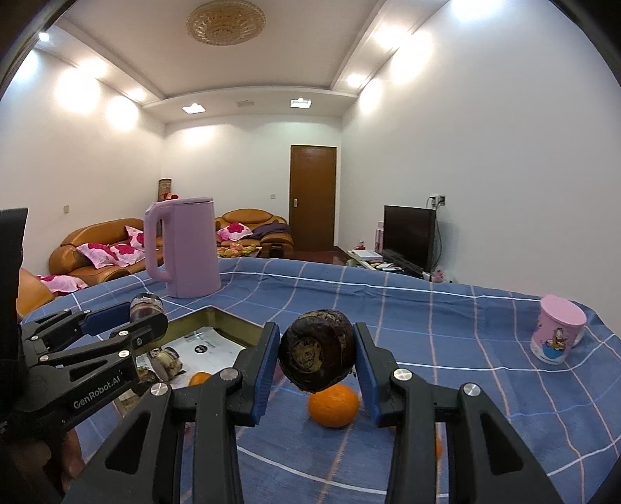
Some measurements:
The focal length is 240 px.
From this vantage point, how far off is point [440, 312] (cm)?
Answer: 37.3 centimeters
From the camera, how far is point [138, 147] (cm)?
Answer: 286.3 centimeters
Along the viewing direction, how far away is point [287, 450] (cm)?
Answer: 15.7 centimeters
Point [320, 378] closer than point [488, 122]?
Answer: yes
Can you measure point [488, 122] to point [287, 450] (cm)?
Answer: 162.7 centimeters
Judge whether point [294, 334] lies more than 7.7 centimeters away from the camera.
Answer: yes
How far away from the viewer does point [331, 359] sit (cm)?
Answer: 9.8 centimeters
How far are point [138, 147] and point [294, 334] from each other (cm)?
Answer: 453.9 centimeters
